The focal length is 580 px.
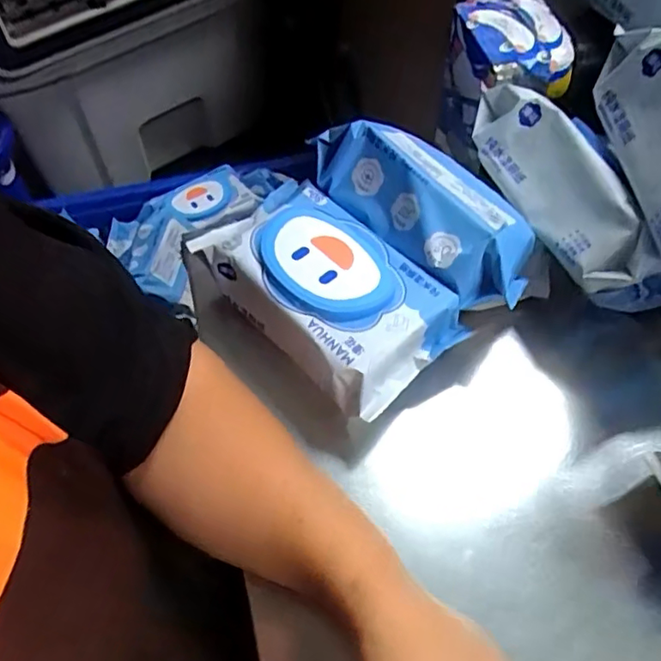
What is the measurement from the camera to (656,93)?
0.398m

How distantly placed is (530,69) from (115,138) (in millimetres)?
954

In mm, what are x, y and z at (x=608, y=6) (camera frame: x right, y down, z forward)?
(236, -275, 510)

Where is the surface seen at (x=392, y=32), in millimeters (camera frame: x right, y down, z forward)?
(107, -509, 1026)

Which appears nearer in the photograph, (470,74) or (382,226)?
(382,226)

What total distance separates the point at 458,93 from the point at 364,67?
0.696m

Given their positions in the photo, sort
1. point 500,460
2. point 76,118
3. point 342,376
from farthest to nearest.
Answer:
point 76,118
point 500,460
point 342,376

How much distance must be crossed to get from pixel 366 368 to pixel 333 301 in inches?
2.02

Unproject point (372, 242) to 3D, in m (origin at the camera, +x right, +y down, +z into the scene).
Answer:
(0.031, -0.063, 0.428)

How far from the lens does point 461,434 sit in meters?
0.491

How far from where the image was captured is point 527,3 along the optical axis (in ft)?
1.729

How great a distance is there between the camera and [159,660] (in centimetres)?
31.5

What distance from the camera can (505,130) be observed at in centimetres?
46.5

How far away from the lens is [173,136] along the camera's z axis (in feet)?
4.446

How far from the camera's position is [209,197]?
2.988ft

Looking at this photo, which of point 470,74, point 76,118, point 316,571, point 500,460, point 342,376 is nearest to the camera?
point 316,571

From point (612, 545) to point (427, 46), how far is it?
2.758 ft

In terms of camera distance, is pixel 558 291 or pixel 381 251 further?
pixel 558 291

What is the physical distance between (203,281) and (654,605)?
1.310 ft

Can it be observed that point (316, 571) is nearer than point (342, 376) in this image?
Yes

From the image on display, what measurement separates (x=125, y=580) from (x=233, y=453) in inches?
3.26

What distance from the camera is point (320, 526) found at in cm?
30.2

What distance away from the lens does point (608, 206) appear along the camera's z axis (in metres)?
0.403
